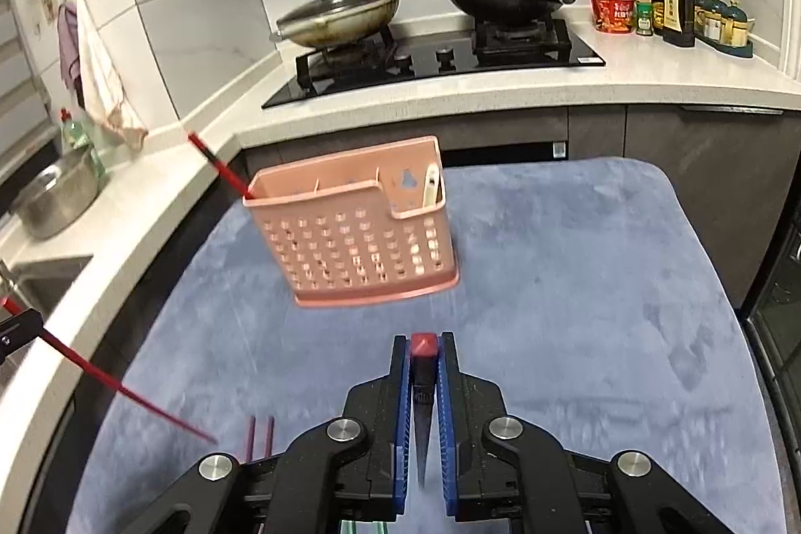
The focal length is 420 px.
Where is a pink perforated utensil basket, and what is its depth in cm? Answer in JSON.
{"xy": [349, 233], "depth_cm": 38.1}
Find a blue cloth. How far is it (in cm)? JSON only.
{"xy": [590, 303], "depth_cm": 38.7}
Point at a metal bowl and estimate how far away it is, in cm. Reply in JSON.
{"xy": [71, 188], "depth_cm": 64.1}
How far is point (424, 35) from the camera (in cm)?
113.2
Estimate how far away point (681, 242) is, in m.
0.419
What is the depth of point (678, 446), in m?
0.259
